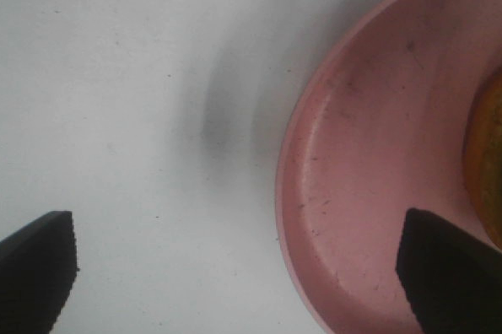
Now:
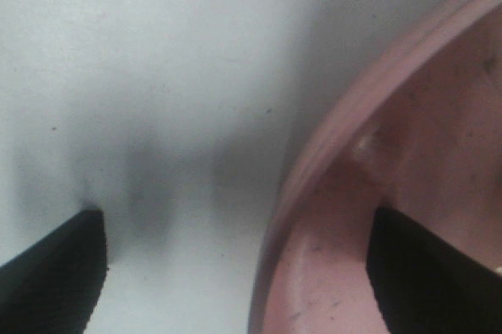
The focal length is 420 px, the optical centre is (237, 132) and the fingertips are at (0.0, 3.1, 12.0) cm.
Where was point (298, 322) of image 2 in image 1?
[303, 212]
